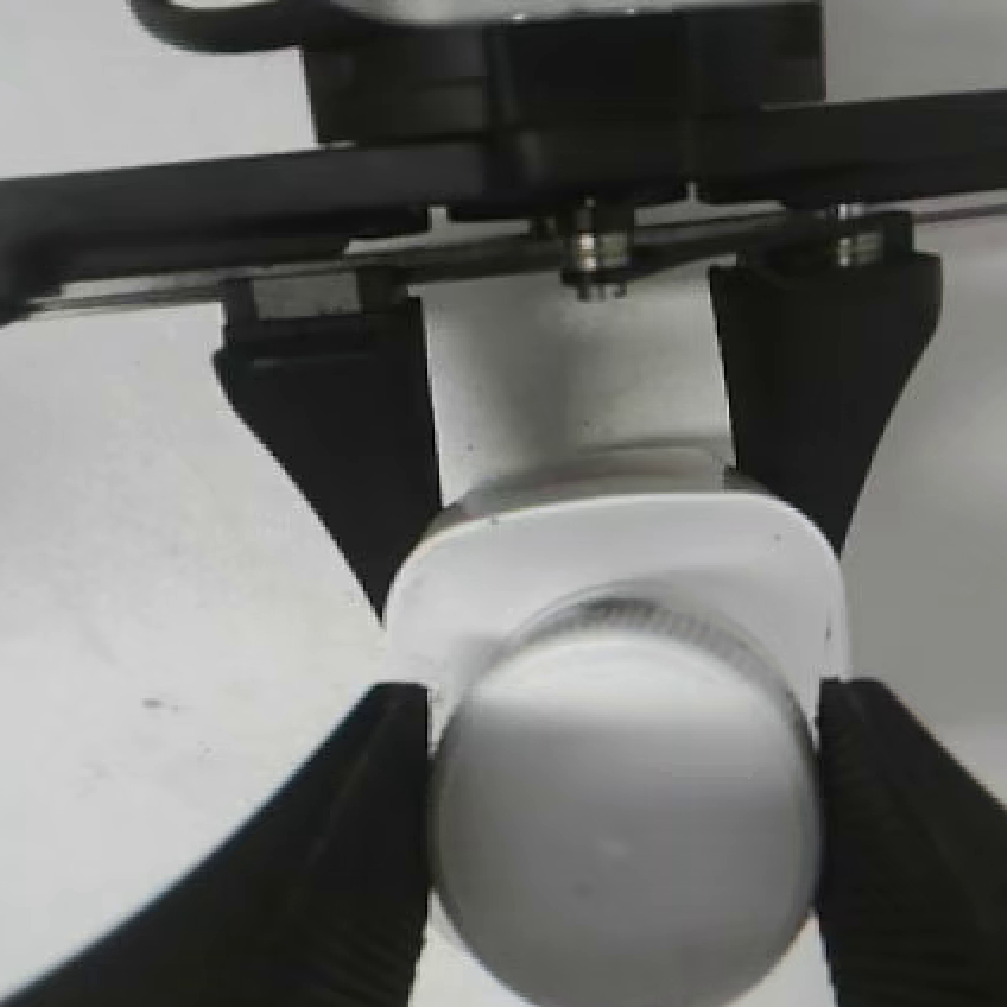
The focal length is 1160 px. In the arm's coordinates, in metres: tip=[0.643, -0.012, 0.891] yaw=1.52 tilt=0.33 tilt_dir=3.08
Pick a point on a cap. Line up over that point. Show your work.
Cap: pixel (623, 837)
Spot straight below the gripper: (628, 770)
Offset right in the picture ≈ -0.001 m
Offset up in the picture ≈ -0.001 m
Picture right, in the arm's axes = (cos(yaw), sin(yaw)) = (cos(1.52), sin(1.52)) = (0.051, 0.999)
Picture up, in the arm's axes = (-sin(yaw), cos(yaw)) = (-0.999, 0.051)
Move = offset right × picture right + offset up × picture up = -0.001 × (0.051, 0.999) + (-0.001) × (-0.999, 0.051) = (0.001, -0.001) m
Target = tip + move = (0.643, -0.012) + (0.001, -0.001) = (0.644, -0.013) m
Length of the move = √(0.001² + (-0.001)²) = 0.001 m
Lined up already (within 0.02 m)? 0.001 < 0.02, so yes
